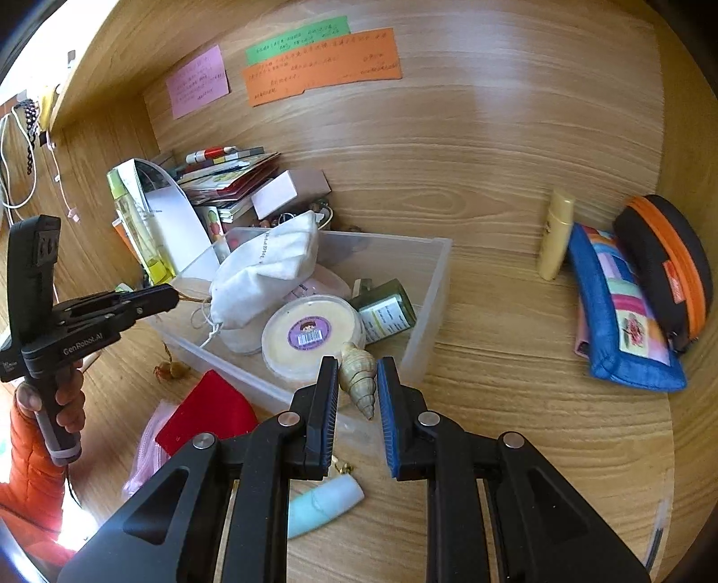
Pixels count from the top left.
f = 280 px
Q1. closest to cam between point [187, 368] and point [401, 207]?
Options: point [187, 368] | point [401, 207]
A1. point [187, 368]

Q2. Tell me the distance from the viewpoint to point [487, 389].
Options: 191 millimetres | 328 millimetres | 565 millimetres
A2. 191 millimetres

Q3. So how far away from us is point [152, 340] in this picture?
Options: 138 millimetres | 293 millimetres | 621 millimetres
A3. 293 millimetres

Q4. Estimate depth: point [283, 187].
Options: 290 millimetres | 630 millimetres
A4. 290 millimetres

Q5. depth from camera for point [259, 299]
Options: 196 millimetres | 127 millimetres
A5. 196 millimetres

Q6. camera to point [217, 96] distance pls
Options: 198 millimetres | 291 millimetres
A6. 291 millimetres

